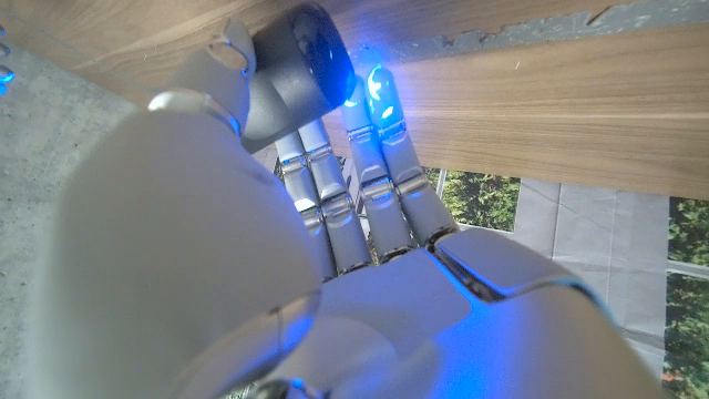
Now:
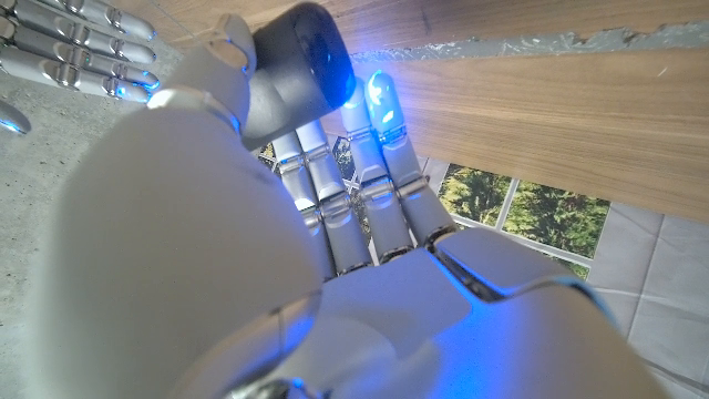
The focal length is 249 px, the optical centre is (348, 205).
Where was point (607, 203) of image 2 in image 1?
[518, 180]
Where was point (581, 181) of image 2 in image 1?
[493, 164]
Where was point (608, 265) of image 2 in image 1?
[525, 235]
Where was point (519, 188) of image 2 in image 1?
[447, 178]
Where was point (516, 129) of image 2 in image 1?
[428, 124]
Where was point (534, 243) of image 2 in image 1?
[465, 226]
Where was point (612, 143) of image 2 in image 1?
[504, 129]
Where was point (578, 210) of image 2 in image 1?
[497, 189]
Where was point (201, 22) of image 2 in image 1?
[98, 47]
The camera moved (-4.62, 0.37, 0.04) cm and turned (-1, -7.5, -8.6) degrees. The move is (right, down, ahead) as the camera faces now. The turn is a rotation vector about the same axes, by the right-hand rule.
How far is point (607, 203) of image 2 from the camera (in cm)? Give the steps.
Match in image 1: (518, 180)
Lens distortion: small
Without the rotation = (518, 180) rotated by (1, 7.5, 8.6) degrees = (573, 204)
Shift in x = 573 - 607 = -34 px
Pixels from centre = 573 - 348 = 225 px
Depth = (focal length * move right - pixels from centre * move ahead) / shift = (249 * (-4.62) - 225 * 0.04) / (-34) = (-1150.38 - 9) / (-34) = -1159.38 / (-34) = 34.1 cm
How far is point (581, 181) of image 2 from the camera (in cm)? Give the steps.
Match in image 1: (493, 164)
Lens distortion: small
Without the rotation = (493, 164) rotated by (1, 7.5, 8.6) degrees = (546, 182)
Shift in x = 546 - 581 = -35 px
Pixels from centre = 546 - 348 = 198 px
Depth = (focal length * move right - pixels from centre * move ahead) / shift = (249 * (-4.62) - 198 * 0.04) / (-35) = (-1150.38 - 7.92) / (-35) = -1158.3 / (-35) = 33.1 cm
